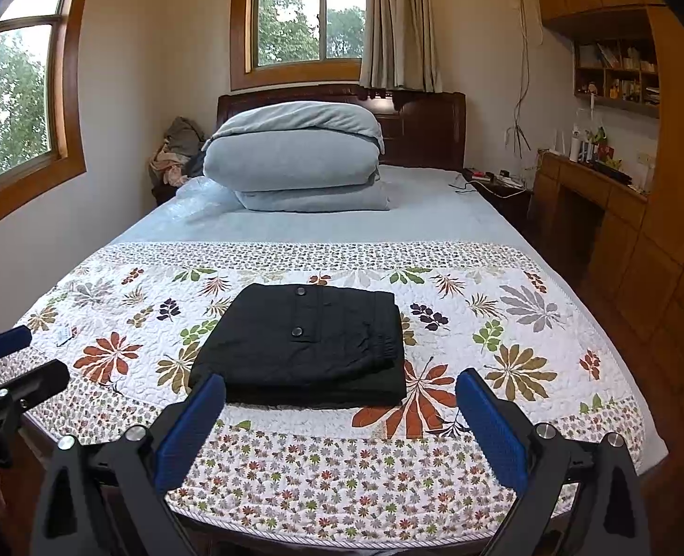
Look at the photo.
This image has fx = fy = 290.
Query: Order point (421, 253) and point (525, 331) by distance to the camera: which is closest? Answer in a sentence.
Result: The nearer one is point (525, 331).
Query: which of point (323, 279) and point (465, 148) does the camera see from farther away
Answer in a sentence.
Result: It would be point (465, 148).
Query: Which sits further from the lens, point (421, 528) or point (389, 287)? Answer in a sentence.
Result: Point (389, 287) is more distant.
